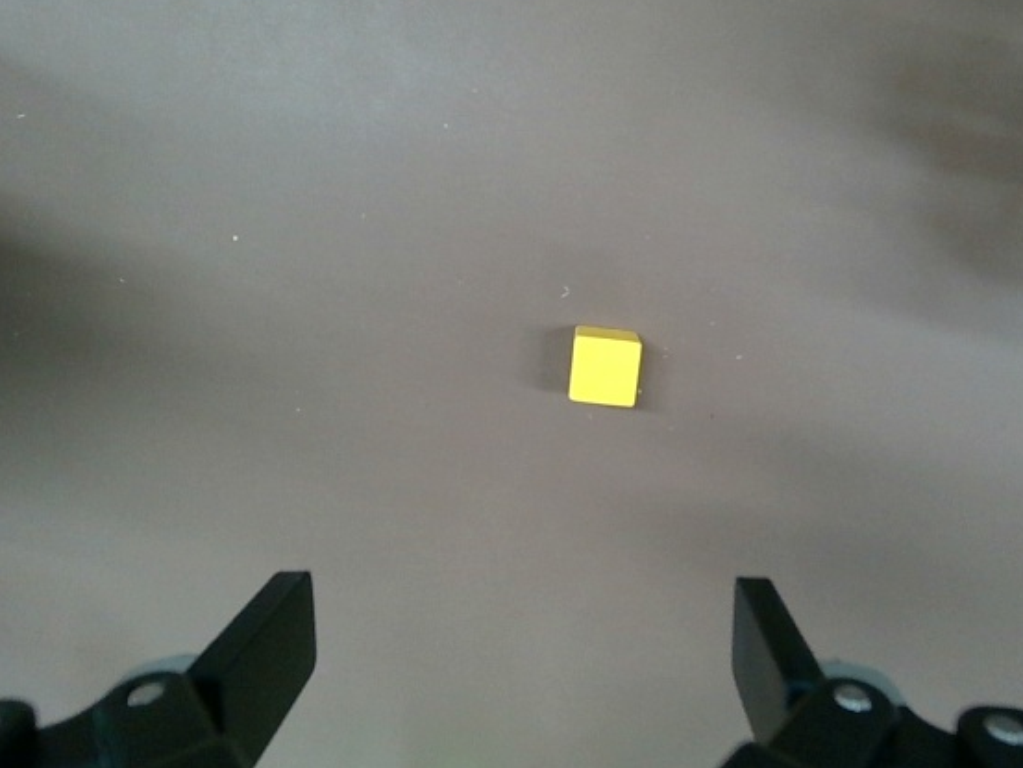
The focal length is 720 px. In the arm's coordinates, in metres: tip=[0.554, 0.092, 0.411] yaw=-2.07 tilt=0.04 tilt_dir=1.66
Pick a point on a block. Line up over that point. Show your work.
Block: at (603, 372)
Where the gripper would land: (577, 344)
Error right in the picture ≈ 0.020 m
Error up in the picture ≈ -0.021 m
Picture right, in the arm's axes = (cos(yaw), sin(yaw)) = (cos(-2.07), sin(-2.07)) = (-0.479, -0.878)
Picture up, in the arm's axes = (-sin(yaw), cos(yaw)) = (0.878, -0.479)
Move = error right × picture right + error up × picture up = 0.020 × (-0.479, -0.878) + (-0.021) × (0.878, -0.479) = (-0.028, -0.008) m
New position = tip + move = (0.554, 0.092) + (-0.028, -0.008) = (0.526, 0.084) m
Distance to move = √((-0.028)² + (-0.008)²) = 0.029 m
Already lined up (within 0.02 m)? 0.029 ≥ 0.02, so no
